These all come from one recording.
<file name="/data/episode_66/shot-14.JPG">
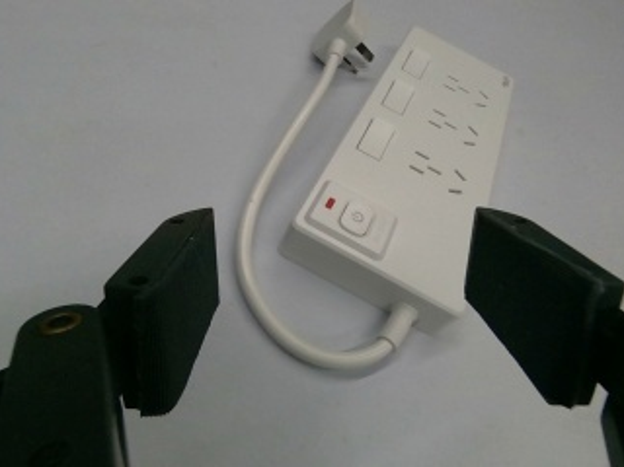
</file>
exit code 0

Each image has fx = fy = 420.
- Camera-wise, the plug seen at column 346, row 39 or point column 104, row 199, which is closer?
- Point column 104, row 199
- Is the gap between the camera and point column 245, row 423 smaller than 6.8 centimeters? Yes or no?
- No
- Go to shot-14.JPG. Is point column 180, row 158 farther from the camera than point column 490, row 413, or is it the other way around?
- Point column 180, row 158
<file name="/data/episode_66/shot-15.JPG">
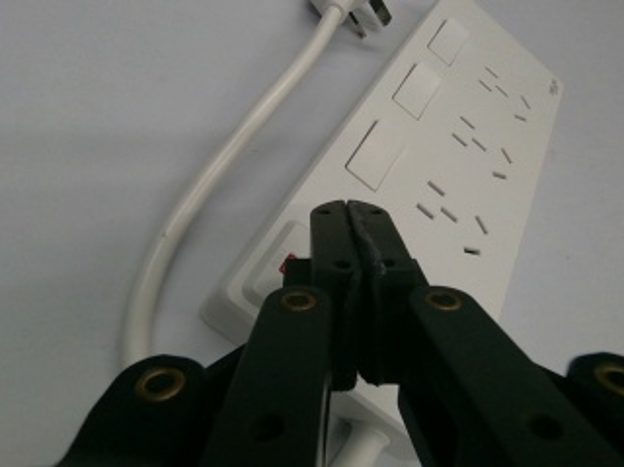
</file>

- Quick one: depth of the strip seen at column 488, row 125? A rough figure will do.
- 19 centimeters
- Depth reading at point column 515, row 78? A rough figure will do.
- 21 centimeters
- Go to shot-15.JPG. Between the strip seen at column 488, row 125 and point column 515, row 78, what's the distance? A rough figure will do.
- 5 centimeters
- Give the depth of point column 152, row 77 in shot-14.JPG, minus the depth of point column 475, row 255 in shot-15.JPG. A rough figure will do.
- 9 centimeters
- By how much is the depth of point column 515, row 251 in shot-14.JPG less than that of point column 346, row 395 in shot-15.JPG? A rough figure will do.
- 3 centimeters
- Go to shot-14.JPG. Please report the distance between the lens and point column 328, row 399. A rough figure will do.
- 17 centimeters
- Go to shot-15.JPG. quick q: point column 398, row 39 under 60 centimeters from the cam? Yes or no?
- Yes
